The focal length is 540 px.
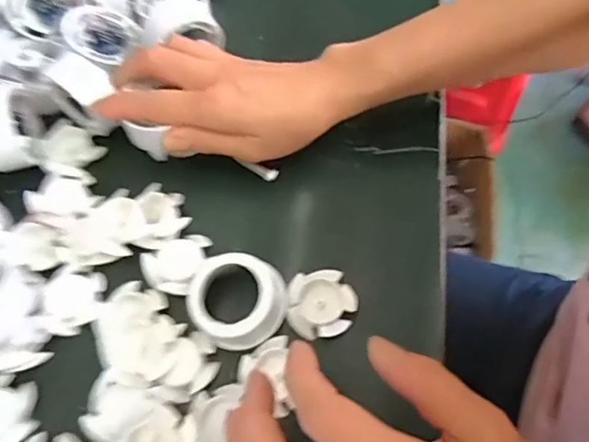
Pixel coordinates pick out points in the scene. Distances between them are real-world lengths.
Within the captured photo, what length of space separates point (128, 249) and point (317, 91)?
0.150 m

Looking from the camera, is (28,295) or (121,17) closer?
(28,295)

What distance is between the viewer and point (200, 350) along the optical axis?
0.313 metres

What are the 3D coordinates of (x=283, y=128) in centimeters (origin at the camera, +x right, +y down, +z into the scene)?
(-0.7, -5.7, 33.2)

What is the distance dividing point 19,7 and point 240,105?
20.7 centimetres

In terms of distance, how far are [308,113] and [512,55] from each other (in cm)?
13.5

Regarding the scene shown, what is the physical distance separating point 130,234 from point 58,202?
0.207ft

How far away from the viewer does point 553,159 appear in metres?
1.184

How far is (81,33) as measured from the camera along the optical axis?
0.387 meters

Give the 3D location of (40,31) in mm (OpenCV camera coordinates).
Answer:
(-190, -142, 411)

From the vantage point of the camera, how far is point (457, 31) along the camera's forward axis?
327mm

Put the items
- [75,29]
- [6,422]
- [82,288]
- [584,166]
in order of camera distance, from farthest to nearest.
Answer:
[584,166] > [75,29] > [82,288] > [6,422]

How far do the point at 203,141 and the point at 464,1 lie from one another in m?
0.191

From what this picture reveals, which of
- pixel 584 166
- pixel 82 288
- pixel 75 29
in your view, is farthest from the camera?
pixel 584 166

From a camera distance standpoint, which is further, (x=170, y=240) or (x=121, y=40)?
(x=121, y=40)

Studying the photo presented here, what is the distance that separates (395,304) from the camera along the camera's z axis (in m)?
0.451

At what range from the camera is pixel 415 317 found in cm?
45.1

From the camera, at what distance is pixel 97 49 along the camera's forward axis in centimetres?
38.7

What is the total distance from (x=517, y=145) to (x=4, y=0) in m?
1.059

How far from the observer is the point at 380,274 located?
17.80 inches

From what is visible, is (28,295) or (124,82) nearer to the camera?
(28,295)

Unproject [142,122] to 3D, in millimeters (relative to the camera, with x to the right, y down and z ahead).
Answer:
(-96, -63, 344)

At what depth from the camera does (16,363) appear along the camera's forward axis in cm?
31.1
